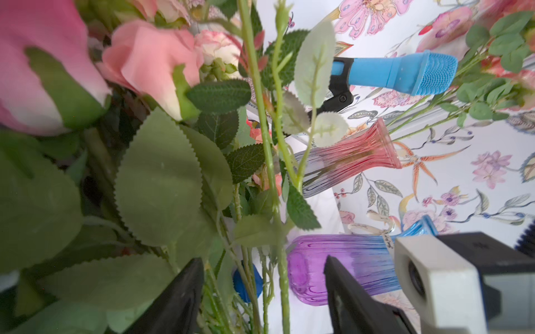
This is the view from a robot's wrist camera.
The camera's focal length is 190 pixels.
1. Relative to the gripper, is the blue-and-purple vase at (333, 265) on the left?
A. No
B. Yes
A.
